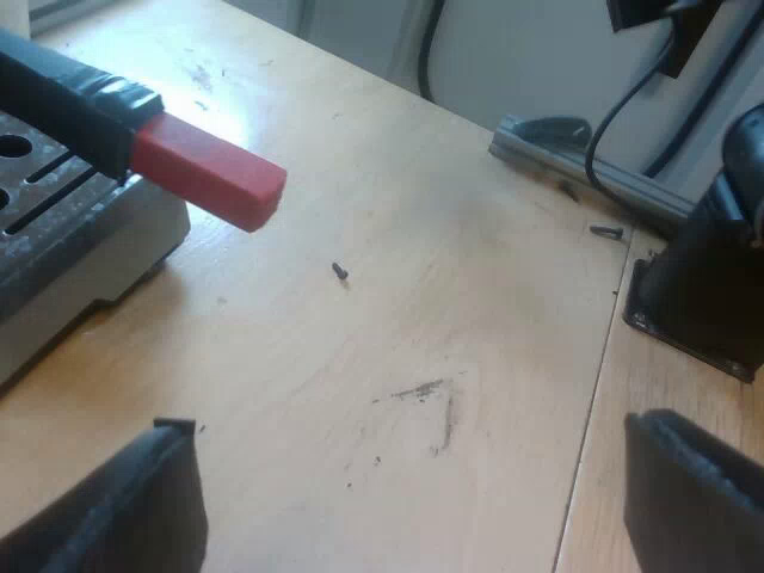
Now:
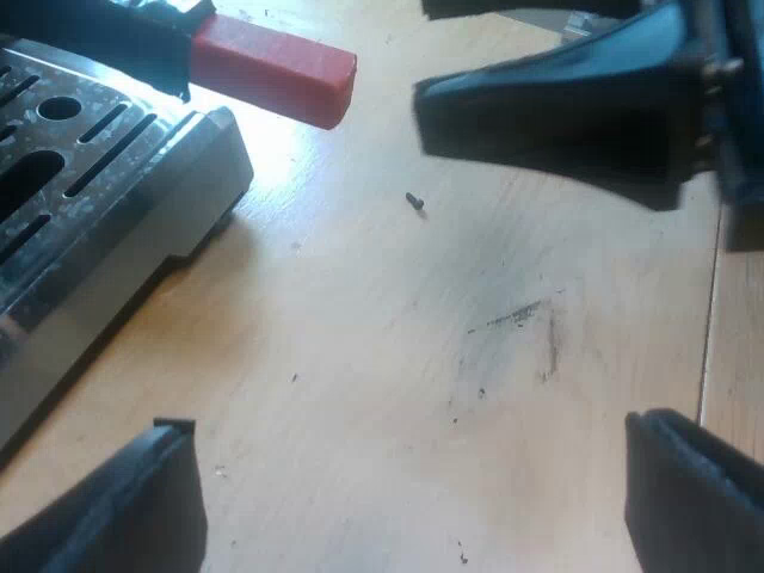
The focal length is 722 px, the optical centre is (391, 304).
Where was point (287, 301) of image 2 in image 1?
[206, 353]
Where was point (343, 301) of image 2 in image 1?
[259, 359]
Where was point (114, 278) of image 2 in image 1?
[40, 315]
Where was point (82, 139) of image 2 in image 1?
[30, 179]
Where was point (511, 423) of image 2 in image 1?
[401, 492]
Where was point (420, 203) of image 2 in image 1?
[345, 274]
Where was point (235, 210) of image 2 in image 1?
[168, 259]
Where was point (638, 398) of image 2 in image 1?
[517, 479]
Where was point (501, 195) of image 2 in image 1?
[420, 276]
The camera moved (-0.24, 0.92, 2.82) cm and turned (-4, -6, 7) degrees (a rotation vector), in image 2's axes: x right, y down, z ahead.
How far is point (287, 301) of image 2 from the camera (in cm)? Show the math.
Match in image 1: (206, 353)
Lens distortion: small
Without the rotation = (206, 353) rotated by (4, 6, -7) degrees = (289, 319)
Parallax in y = 319 - 301 = 18 px
Pixels from centre = 319 - 304 = 15 px
Depth = (focal length · move down - pixels from centre · move ahead) / parallax = (722 · 0.92 - 15 · 2.82) / 18 = (664.24 - 42.3) / 18 = 621.94 / 18 = 34.6 cm
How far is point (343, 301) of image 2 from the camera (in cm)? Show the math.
Match in image 1: (259, 359)
Lens distortion: small
Without the rotation = (259, 359) rotated by (4, 6, -7) degrees = (341, 319)
Parallax in y = 319 - 301 = 18 px
Pixels from centre = 319 - 304 = 15 px
Depth = (focal length · move down - pixels from centre · move ahead) / parallax = (722 · 0.92 - 15 · 2.82) / 18 = (664.24 - 42.3) / 18 = 621.94 / 18 = 34.6 cm
